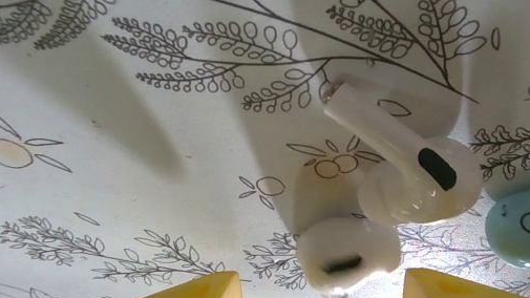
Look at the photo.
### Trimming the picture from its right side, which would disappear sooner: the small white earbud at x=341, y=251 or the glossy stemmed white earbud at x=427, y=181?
the glossy stemmed white earbud

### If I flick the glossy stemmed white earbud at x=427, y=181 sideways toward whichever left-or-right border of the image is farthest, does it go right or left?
left

